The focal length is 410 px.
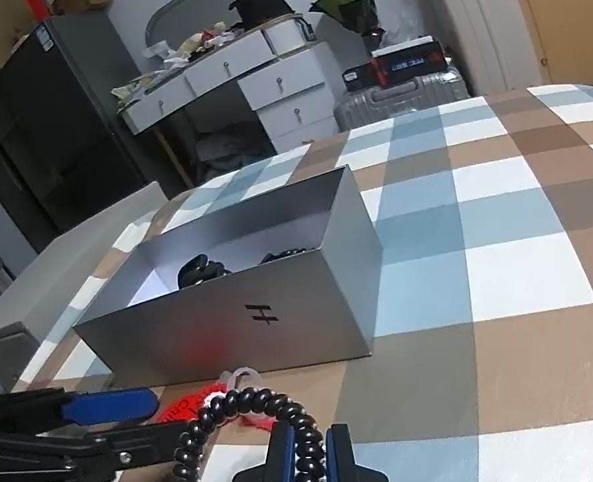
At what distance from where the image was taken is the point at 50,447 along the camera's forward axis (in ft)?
0.406

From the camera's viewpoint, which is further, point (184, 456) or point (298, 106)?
point (298, 106)

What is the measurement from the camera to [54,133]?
192.6 cm

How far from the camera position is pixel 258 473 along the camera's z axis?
8.9 centimetres

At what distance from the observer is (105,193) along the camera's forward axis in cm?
208.6

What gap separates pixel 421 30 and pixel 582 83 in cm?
86.1

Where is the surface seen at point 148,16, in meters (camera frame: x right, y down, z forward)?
(-0.810, -1.302, 1.947)

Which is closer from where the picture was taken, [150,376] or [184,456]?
[184,456]

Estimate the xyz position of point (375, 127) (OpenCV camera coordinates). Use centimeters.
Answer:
(10.5, -15.8, 53.8)

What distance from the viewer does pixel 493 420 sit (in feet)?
0.430

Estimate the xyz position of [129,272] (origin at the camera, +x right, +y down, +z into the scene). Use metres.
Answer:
(-0.128, 0.020, 0.296)

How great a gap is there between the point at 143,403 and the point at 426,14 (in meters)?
2.033

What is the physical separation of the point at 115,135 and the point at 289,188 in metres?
1.913

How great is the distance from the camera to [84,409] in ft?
0.654

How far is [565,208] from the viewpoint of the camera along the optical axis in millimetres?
220

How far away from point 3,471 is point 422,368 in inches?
7.02

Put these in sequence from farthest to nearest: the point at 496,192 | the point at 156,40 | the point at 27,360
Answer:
1. the point at 156,40
2. the point at 27,360
3. the point at 496,192

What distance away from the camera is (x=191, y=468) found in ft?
0.364

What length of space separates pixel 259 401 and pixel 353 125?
1367 mm

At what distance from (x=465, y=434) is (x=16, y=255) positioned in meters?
3.324

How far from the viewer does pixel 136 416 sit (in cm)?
21.5

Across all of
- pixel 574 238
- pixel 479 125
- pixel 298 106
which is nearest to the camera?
pixel 574 238

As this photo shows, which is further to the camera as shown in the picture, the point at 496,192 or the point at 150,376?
the point at 496,192
